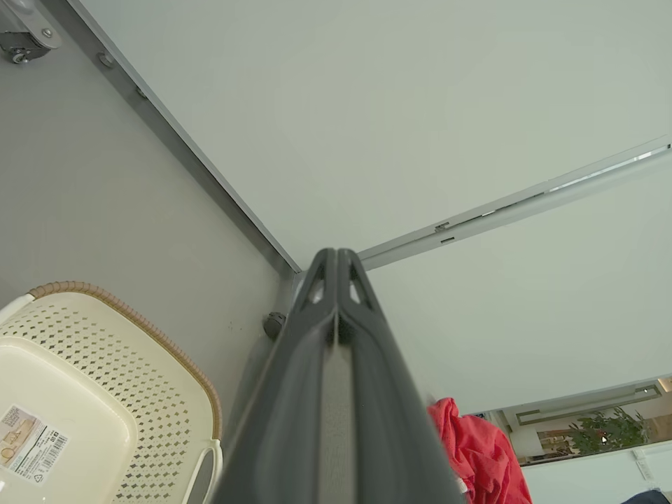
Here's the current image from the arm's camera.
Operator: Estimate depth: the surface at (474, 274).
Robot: 96.5 cm.
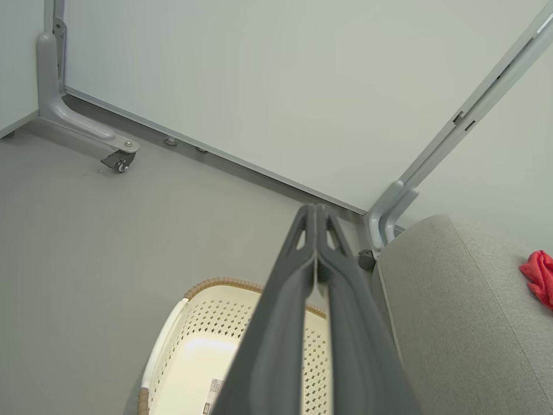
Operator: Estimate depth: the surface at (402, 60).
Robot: 64.0 cm.
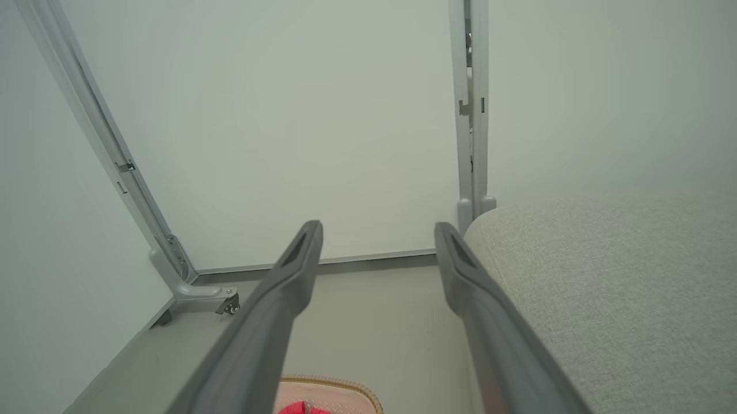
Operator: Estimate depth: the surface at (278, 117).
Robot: 75.4 cm.
